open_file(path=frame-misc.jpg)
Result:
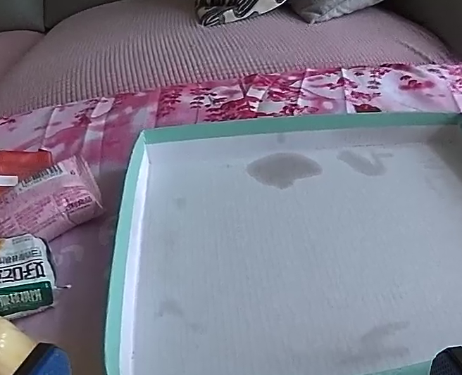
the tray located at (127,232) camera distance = 10.6 in
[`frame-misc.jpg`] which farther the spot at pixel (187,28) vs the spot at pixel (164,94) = the spot at pixel (187,28)
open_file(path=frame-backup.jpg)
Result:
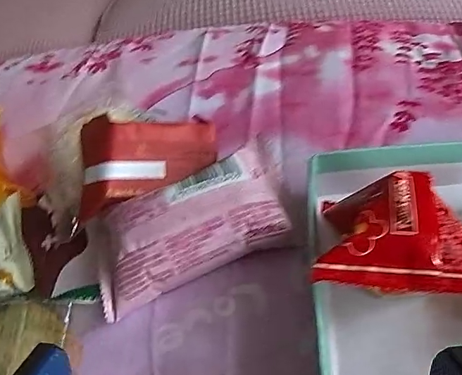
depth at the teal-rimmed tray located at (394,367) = 6.4 in
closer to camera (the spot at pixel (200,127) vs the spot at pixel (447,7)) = the spot at pixel (200,127)
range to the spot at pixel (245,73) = 12.6 in
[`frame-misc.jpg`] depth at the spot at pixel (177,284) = 9.9 in
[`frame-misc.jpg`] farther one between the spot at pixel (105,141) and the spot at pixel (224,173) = the spot at pixel (105,141)
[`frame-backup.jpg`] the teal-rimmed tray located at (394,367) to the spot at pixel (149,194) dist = 5.3 in
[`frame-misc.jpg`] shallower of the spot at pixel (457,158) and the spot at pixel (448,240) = the spot at pixel (448,240)
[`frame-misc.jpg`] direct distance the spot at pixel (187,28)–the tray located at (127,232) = 17.8 in
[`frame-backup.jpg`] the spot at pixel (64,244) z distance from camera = 9.4 in
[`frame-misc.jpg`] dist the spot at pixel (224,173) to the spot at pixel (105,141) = 5.1 in
